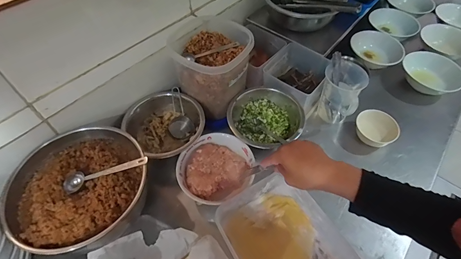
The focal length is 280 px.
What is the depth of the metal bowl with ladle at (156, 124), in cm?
60.8
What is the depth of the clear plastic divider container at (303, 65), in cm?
70.8
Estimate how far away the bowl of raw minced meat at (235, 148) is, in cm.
56.5
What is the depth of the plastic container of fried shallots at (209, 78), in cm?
65.0
